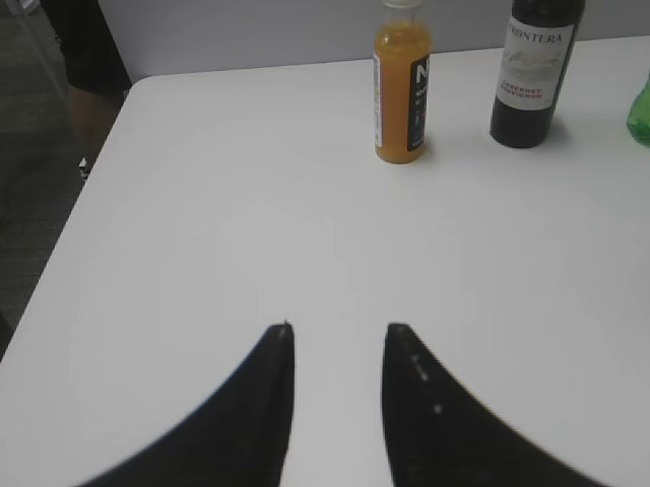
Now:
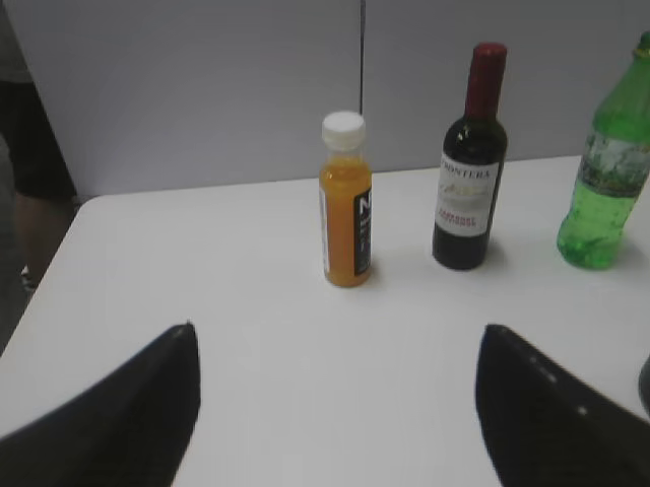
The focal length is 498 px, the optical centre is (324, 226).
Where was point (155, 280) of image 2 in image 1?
[209, 156]
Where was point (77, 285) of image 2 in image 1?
[136, 159]
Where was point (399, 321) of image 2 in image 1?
[452, 196]
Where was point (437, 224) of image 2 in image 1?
[498, 99]
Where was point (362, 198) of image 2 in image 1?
[419, 65]
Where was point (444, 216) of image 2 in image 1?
[507, 89]
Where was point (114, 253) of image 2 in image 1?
[168, 130]
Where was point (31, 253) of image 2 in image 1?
[89, 145]
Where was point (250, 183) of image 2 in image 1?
[299, 64]
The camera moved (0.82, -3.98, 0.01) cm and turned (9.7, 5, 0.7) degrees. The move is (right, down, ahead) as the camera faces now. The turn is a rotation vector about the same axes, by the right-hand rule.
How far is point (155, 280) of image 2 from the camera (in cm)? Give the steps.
Same point in image 1: (209, 156)
Lens distortion: small
Corrected for the turn = (209, 156) rotated by (-9.7, -5, -0.7) degrees = (163, 242)
Parallax in y = 242 - 280 = -38 px
Pixels from centre = 242 - 226 = 16 px
Depth = (focal length * move down - pixels from centre * move ahead) / parallax = (498 * (-3.98) - 16 * 0.01) / (-38) = (-1982.04 - 0.16) / (-38) = -1982.2 / (-38) = 52.2 cm
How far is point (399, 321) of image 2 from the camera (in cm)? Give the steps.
Same point in image 1: (452, 196)
Lens distortion: small
Corrected for the turn = (452, 196) rotated by (-9.7, -5, -0.7) degrees = (407, 279)
Parallax in y = 279 - 321 = -42 px
Pixels from centre = 279 - 226 = 53 px
Depth = (focal length * move down - pixels from centre * move ahead) / parallax = (498 * (-3.98) - 53 * 0.01) / (-42) = (-1982.04 - 0.53) / (-42) = -1982.57 / (-42) = 47.2 cm
